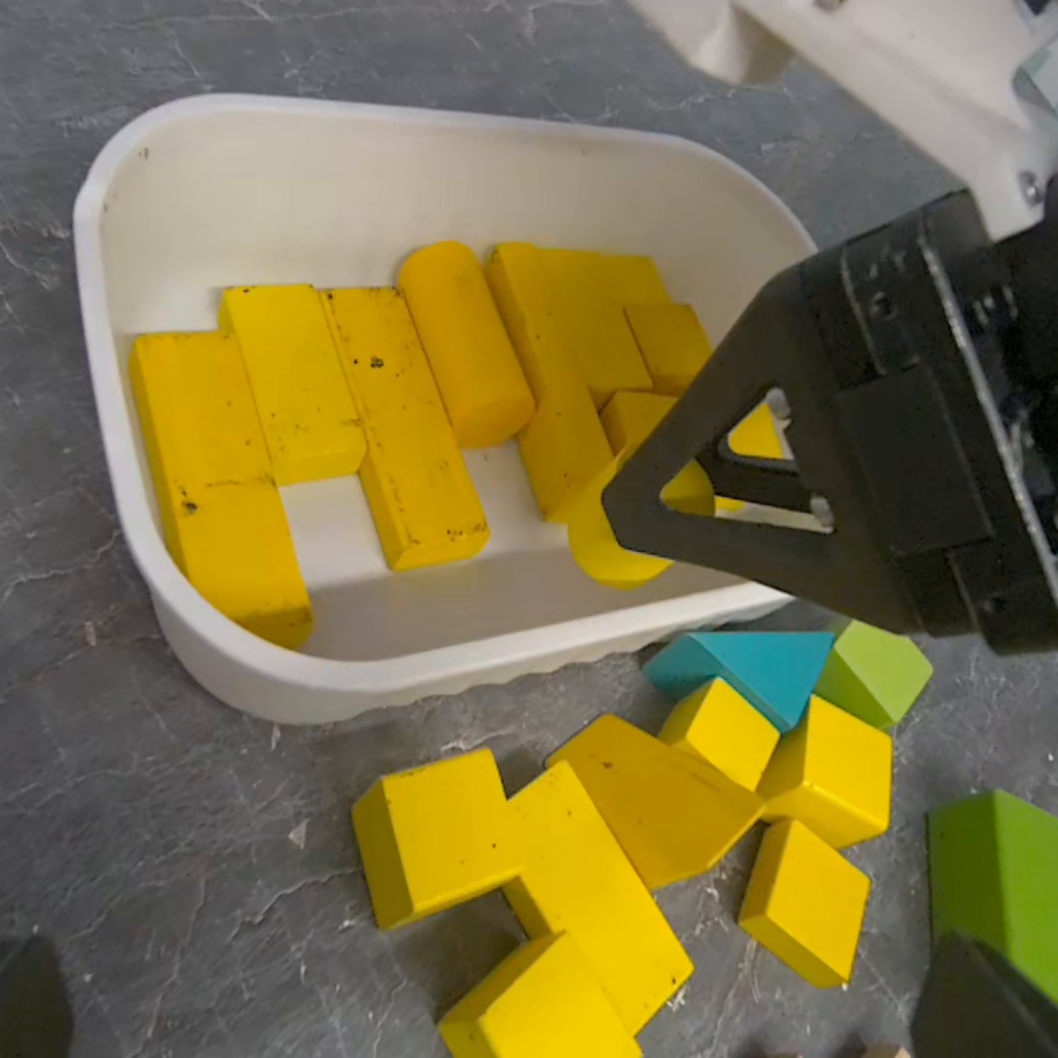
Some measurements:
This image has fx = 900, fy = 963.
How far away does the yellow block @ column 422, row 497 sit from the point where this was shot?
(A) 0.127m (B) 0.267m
B
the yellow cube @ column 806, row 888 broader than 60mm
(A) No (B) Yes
A
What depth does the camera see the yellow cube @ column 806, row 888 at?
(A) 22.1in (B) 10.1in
B
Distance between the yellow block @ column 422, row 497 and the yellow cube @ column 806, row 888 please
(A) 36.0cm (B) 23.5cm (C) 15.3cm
C
